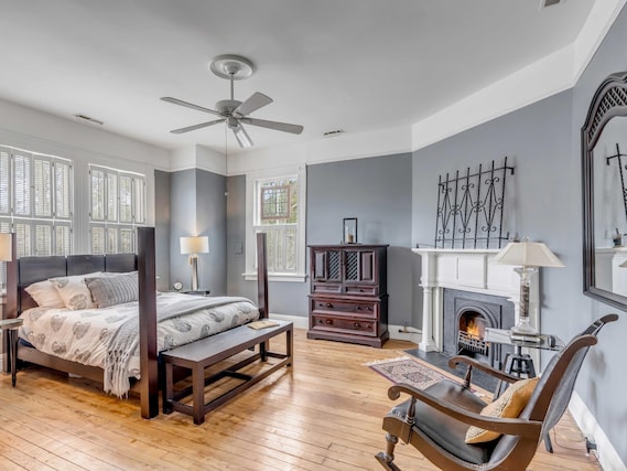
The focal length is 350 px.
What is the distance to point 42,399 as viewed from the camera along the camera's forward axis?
9.54 feet

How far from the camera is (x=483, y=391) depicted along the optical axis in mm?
3185

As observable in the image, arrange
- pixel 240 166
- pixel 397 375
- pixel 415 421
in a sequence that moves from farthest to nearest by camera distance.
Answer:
pixel 240 166 → pixel 397 375 → pixel 415 421

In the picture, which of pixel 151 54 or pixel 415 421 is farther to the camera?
pixel 151 54

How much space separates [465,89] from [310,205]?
2607 mm

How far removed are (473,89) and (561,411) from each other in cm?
314

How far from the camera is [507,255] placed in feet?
8.50

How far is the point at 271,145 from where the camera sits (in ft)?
18.5

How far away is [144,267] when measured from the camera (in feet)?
8.54

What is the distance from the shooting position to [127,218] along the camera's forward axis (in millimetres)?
5027

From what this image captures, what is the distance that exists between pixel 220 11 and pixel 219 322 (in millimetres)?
2605

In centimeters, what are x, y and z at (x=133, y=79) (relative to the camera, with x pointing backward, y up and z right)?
(-326, 147, -170)

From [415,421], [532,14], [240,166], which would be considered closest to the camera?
[415,421]

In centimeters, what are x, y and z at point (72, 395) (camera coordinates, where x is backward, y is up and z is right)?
(-301, -140, -212)

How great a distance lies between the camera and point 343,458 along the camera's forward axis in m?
2.18

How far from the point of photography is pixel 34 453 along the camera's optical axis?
2.17 m

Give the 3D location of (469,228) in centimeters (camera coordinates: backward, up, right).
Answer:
(-393, 7, 173)

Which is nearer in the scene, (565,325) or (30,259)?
(565,325)

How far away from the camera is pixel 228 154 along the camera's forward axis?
6089mm

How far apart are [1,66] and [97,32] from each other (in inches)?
47.7

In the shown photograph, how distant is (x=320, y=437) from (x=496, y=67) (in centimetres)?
345

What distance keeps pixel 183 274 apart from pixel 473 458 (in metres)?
4.85

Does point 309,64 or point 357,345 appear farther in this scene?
point 357,345
